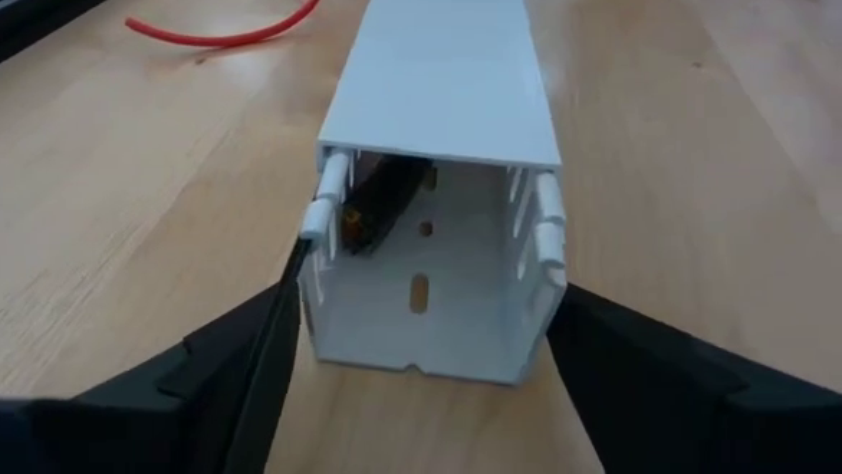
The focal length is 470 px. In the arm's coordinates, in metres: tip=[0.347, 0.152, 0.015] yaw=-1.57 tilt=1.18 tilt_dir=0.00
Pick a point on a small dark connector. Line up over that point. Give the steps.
Small dark connector: pixel (381, 204)
Spot straight below the gripper: (424, 335)
Offset right in the image ≈ -0.012 m
Offset up in the image ≈ 0.033 m
Image right, in the arm's axes = (cos(yaw), sin(yaw)) = (cos(-1.57), sin(-1.57)) = (0.001, -1.000)
Image up, in the arm's axes = (-sin(yaw), cos(yaw)) = (1.000, 0.001)
Move = offset right * image right + offset up * image up = -0.012 * (0.001, -1.000) + 0.033 * (1.000, 0.001) = (0.033, 0.012) m
New position = tip + move = (0.347, 0.152) + (0.033, 0.012) = (0.380, 0.164) m
Distance to move = sqrt(0.033^2 + 0.012^2) = 0.035 m
Lined up to begin with (within 0.02 m)? 0.035 >= 0.02, so no
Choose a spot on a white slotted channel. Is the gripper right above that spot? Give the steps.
White slotted channel: pixel (441, 73)
Spot straight below the gripper: (424, 335)
Offset right in the image ≈ 0.003 m
Offset up in the image ≈ 0.042 m
Image right, in the arm's axes = (cos(yaw), sin(yaw)) = (cos(-1.57), sin(-1.57)) = (0.001, -1.000)
Image up, in the arm's axes = (-sin(yaw), cos(yaw)) = (1.000, 0.001)
Move = offset right * image right + offset up * image up = 0.003 * (0.001, -1.000) + 0.042 * (1.000, 0.001) = (0.042, -0.003) m
New position = tip + move = (0.347, 0.152) + (0.042, -0.003) = (0.389, 0.149) m
Distance to move = sqrt(0.042^2 + (-0.003)^2) = 0.042 m
Lined up (within 0.02 m)? 0.042 >= 0.02, so no
